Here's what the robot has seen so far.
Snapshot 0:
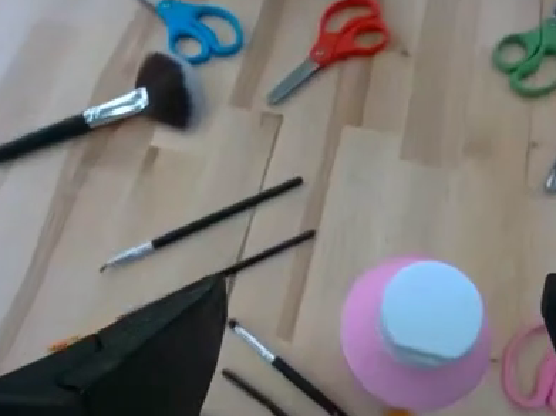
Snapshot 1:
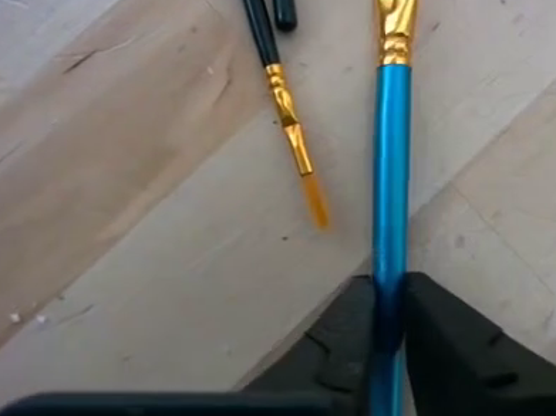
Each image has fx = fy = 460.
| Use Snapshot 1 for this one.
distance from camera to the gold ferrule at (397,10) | 10 centimeters |
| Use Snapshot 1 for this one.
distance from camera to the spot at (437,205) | 10 centimeters |
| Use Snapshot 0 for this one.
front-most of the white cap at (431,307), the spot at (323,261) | the white cap at (431,307) |
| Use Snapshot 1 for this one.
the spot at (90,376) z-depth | 11 centimeters |
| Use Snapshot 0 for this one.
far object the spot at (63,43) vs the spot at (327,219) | the spot at (63,43) |
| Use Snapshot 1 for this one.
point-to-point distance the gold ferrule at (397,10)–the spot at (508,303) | 7 centimeters |
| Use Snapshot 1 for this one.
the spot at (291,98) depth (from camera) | 11 centimeters |
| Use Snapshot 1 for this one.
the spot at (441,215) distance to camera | 10 centimeters |
